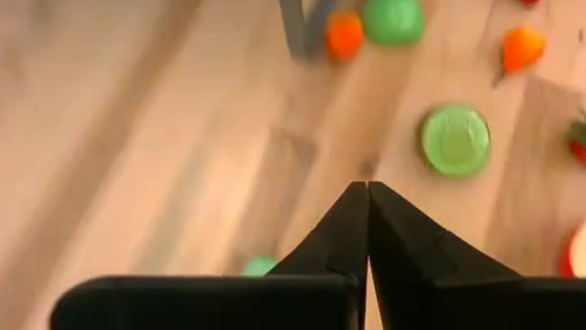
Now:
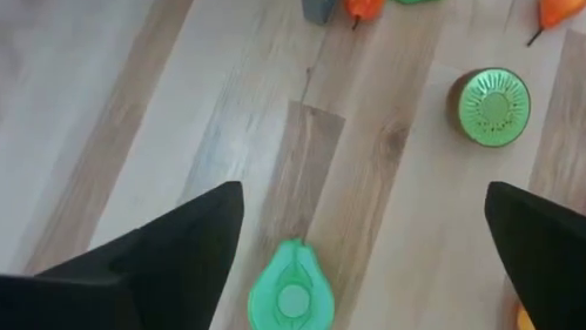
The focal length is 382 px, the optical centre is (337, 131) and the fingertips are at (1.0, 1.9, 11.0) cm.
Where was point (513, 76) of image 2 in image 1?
[476, 114]
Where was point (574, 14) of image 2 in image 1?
[534, 61]
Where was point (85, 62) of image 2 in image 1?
[85, 84]
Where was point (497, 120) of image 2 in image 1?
[459, 153]
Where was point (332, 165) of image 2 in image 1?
[306, 188]
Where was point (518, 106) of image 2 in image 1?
[479, 141]
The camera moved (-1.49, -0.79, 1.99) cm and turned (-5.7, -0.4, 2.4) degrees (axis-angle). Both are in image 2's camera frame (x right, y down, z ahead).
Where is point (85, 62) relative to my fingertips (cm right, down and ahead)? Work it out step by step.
Match in image 1: (85, 84)
Lens distortion: small
Corrected for the turn = (85, 84) rotated by (5.7, 0.4, -2.4) degrees = (82, 56)
Disparity in y = 56 − 62 = -6 px, too small to triangulate
Depth ≈ 26.0 cm
Right of the camera ≈ -17.4 cm
Down from the camera ≈ -4.8 cm
From the fingertips = (right, down, depth) − fingertips = (-17.4, -4.8, 26.0) − (1.0, 1.9, 11.0) = (-18.4, -6.7, 15.0) cm
If I closed now, would that point be between the fingertips? no
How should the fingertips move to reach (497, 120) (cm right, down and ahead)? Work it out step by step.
Match in image 1: (459, 153)
Lens distortion: small
Corrected for the turn = (459, 153) rotated by (5.7, 0.4, -2.4) degrees = (462, 110)
Disparity in x = 462 − 497 = -35 px
Pixels from centre = 462 − 337 = 125 px
Depth = (focal length × move right − pixels from centre × move ahead) / disparity = (382 × (-1.49) − 125 × 1.99) / (-35) = (-569.18 − 248.75) / (-35) = -817.93 / (-35) = 23.4 cm
Right of the camera = (x − centre x) × depth / focal length = (497 − 337) × 23.4 / 382 = 9.8 cm
Down from the camera = (y − centre y) × depth / focal length = (120 − 131) × 23.4 / 382 = -0.7 cm
From the fingertips = (right, down, depth) − fingertips = (9.8, -0.7, 23.4) − (1.0, 1.9, 11.0) = (8.8, -2.6, 12.4) cm
If I closed now, would that point be between the fingertips? no
